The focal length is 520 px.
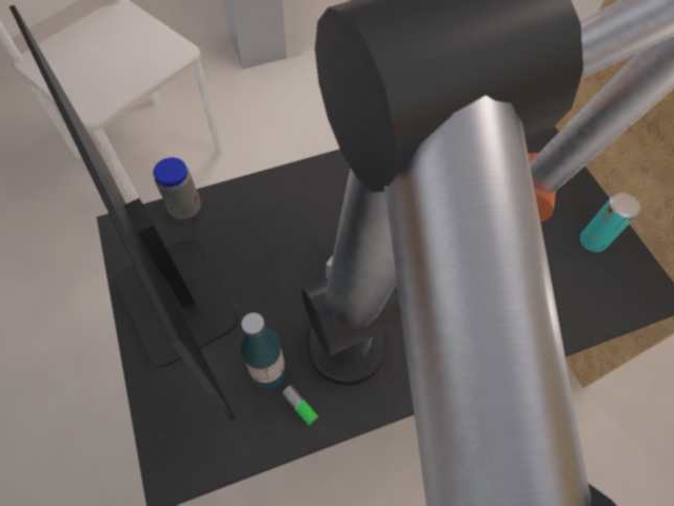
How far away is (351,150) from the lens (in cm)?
33.0

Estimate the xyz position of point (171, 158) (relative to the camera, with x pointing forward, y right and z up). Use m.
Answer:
(0.984, -0.316, 0.179)

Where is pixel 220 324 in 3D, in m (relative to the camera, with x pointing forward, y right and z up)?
(0.945, -0.213, -0.130)

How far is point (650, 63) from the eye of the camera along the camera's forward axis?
2.051 ft

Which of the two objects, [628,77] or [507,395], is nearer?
[507,395]

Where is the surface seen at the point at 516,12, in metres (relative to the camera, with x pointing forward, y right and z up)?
(0.268, 0.092, 0.123)

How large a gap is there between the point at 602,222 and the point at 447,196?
2.747 ft

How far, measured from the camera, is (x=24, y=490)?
4.646 ft

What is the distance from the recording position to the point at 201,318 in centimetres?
94.9

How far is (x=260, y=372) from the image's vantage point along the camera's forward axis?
2.672 ft

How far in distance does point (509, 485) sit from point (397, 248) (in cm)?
12.6

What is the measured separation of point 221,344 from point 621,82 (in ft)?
2.414

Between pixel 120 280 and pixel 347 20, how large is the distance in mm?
850

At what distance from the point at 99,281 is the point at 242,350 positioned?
1.155m

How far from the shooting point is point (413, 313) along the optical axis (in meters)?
0.272

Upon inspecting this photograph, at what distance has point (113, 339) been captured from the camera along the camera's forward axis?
5.355 ft

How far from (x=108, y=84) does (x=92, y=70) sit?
0.089 metres

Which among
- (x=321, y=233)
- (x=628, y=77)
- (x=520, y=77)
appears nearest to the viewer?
(x=520, y=77)

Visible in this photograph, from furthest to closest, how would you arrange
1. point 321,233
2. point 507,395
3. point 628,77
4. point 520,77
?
1. point 321,233
2. point 628,77
3. point 520,77
4. point 507,395

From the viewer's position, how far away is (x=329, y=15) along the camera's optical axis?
0.282 metres

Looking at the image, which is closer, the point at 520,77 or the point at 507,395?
the point at 507,395

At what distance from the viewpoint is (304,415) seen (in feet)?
2.823
